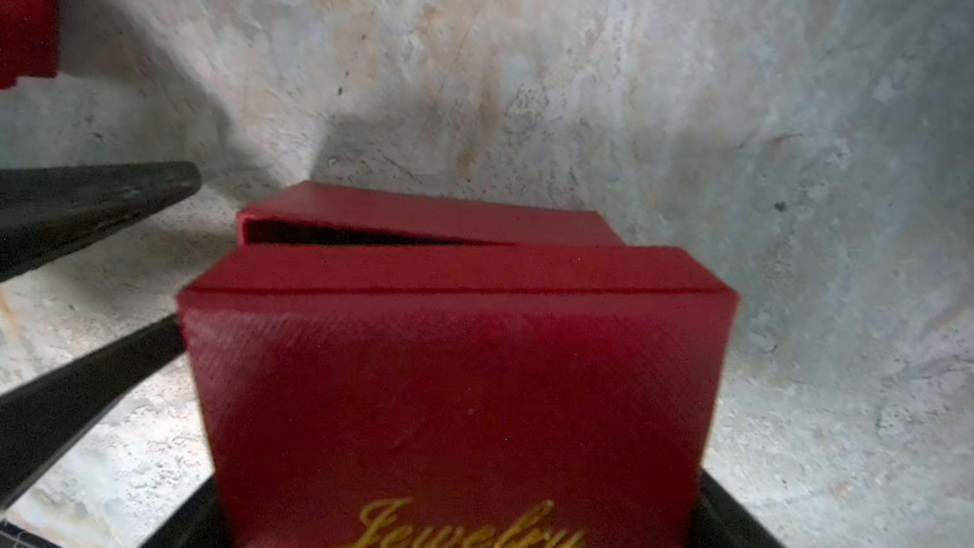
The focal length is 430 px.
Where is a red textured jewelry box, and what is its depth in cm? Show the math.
Pixel: (451, 400)
Edges: (206, 428), (708, 428)
Size in the image = 708 − 206 = 502 px
Physical size ≈ 7.2 cm
Depth = focal length × physical size ÷ size in the image = 430 × 7.2 ÷ 502 = 6.2 cm
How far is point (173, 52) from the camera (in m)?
0.112
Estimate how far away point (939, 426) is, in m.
0.122
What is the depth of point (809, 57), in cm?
10.0
